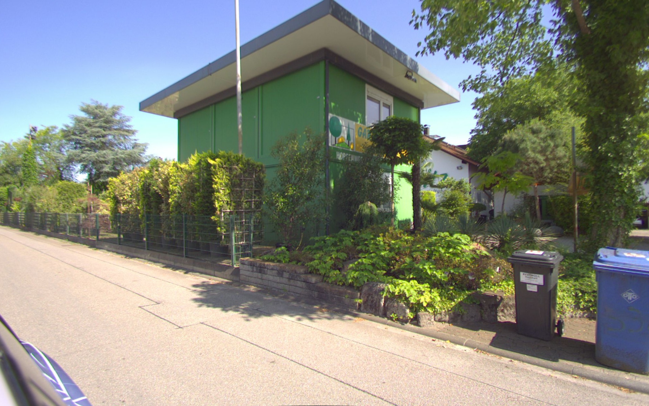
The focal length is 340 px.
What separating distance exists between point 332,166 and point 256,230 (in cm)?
301

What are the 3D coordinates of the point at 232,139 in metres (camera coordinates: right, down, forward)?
(-3.26, -2.27, 12.59)

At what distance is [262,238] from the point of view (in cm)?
834

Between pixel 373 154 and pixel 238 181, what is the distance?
12.6 ft

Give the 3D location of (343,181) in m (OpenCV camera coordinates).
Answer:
(0.66, -0.54, 9.27)

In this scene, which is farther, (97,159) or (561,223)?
(97,159)

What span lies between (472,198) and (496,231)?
25.6 ft

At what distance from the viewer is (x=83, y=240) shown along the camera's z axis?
14860mm

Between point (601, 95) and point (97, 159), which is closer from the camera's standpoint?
point (601, 95)

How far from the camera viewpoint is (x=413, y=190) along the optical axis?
11060 mm

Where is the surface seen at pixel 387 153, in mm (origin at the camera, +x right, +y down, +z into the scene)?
(2019, -1402, 10042)

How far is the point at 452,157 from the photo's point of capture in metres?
28.2

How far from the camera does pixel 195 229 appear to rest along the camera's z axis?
8.83 metres

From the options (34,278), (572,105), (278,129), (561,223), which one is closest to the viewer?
(572,105)

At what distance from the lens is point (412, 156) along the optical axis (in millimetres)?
9739

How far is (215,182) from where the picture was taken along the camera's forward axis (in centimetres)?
763

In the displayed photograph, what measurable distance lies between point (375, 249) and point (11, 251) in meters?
14.2

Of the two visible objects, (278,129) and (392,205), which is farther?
(278,129)

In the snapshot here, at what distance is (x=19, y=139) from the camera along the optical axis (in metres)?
50.9

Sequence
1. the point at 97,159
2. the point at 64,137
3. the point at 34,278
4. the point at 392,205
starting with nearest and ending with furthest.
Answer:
1. the point at 34,278
2. the point at 392,205
3. the point at 97,159
4. the point at 64,137

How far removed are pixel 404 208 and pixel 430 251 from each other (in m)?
7.68

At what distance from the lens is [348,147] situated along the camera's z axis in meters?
10.3

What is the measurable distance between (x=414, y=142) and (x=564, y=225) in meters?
12.1
